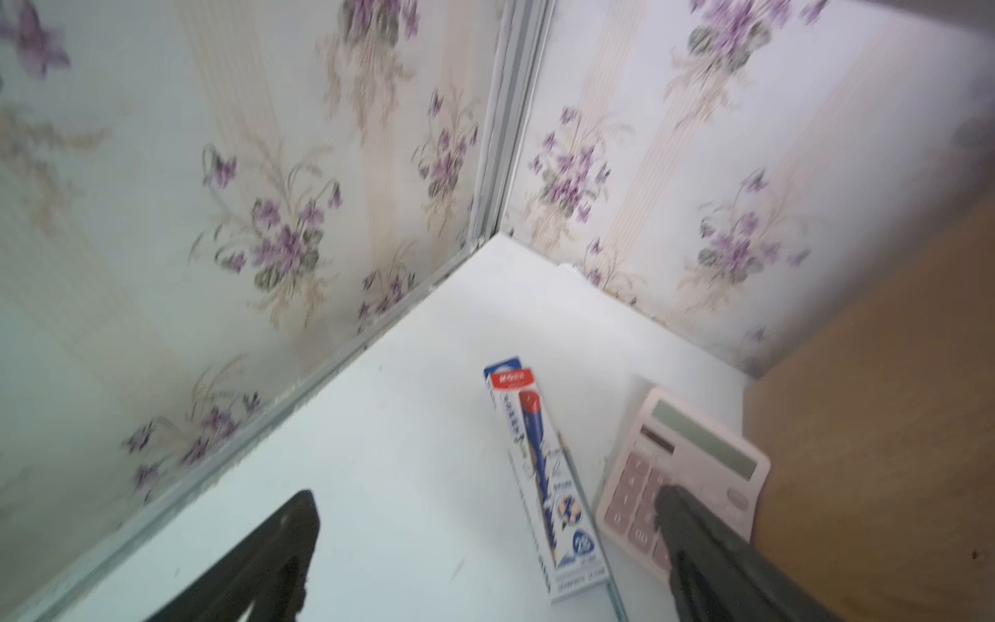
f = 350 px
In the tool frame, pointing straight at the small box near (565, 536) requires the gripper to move down.
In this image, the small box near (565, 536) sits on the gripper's right.
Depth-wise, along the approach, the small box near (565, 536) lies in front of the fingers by 0.11 m.
